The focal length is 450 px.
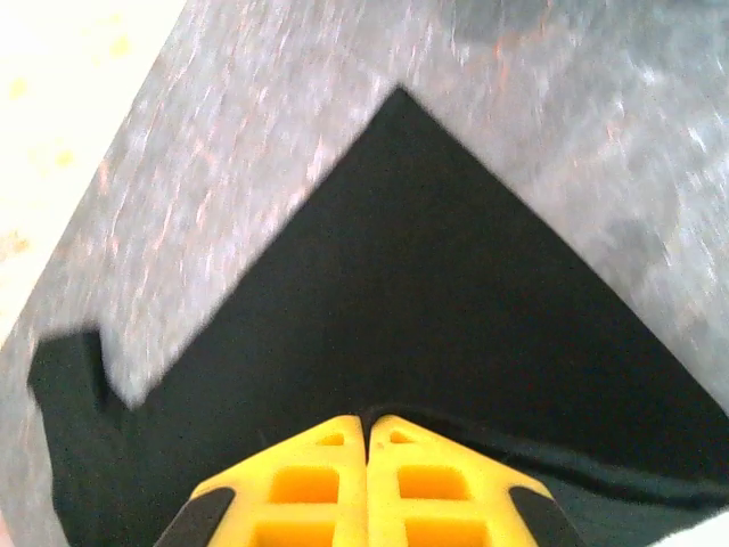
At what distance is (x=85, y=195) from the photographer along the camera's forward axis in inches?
19.53

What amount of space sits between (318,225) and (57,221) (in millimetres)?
388

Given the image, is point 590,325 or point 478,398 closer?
point 590,325

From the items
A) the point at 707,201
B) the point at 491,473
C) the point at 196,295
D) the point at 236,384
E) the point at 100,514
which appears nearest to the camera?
the point at 491,473

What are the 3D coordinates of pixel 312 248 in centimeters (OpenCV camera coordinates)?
(-4.3, -1.6, 33.7)

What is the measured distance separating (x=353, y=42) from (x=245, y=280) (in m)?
0.20

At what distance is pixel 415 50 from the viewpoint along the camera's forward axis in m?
0.29

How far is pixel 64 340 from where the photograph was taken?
52.9 cm

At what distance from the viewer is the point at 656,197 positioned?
0.752 ft

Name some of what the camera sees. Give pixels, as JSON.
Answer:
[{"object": "black hem", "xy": [513, 450]}]

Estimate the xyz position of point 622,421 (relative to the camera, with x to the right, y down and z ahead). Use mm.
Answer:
(130, 78, 227)

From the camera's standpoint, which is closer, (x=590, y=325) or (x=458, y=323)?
(x=590, y=325)

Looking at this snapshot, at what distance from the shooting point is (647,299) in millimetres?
234

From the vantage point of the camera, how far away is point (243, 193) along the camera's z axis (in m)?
0.37

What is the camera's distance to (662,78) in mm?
225

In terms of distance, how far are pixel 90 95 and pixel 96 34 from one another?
0.06 m

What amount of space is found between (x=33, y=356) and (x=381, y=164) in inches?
22.05

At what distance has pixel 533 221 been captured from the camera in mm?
258
